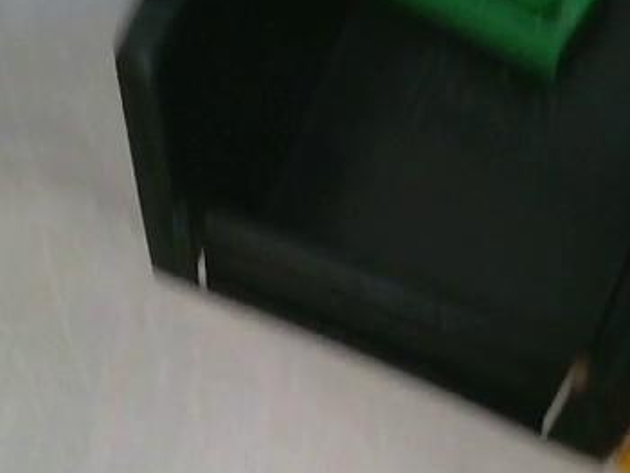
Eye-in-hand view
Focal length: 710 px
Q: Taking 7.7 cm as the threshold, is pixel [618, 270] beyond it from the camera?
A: yep
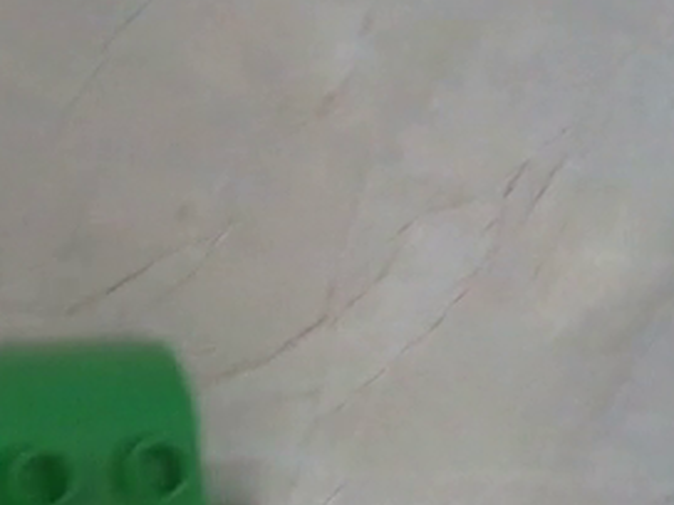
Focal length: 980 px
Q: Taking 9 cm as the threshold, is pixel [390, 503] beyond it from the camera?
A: yep
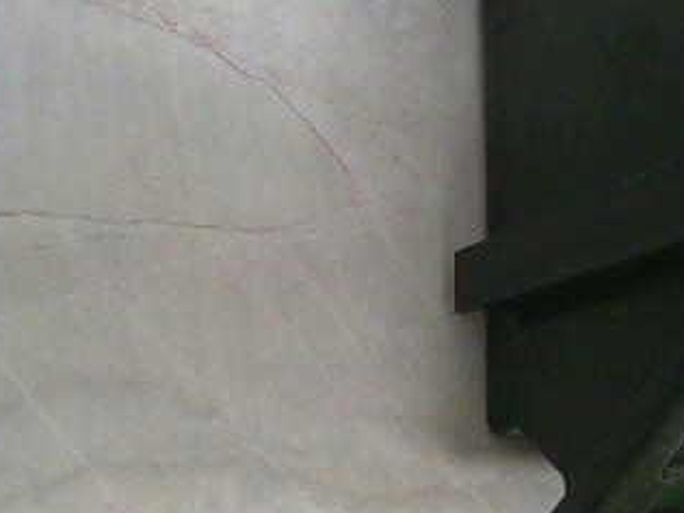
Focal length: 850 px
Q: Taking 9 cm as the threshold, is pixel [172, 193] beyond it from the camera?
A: yep
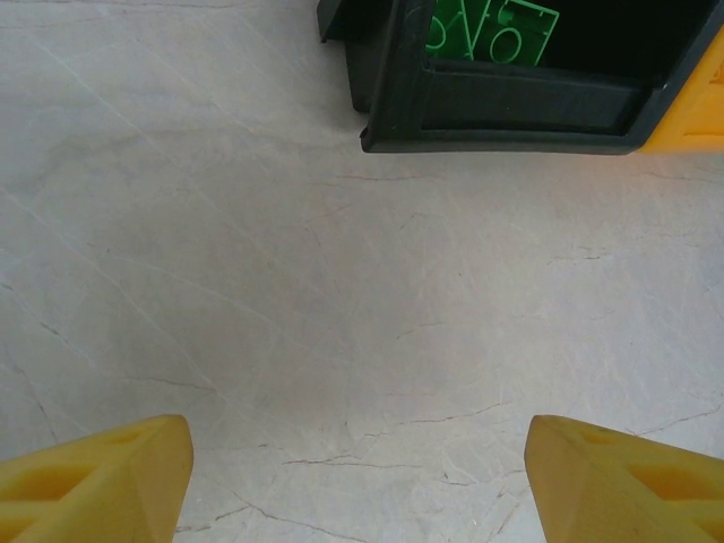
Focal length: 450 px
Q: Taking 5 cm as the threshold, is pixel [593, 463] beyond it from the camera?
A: yep
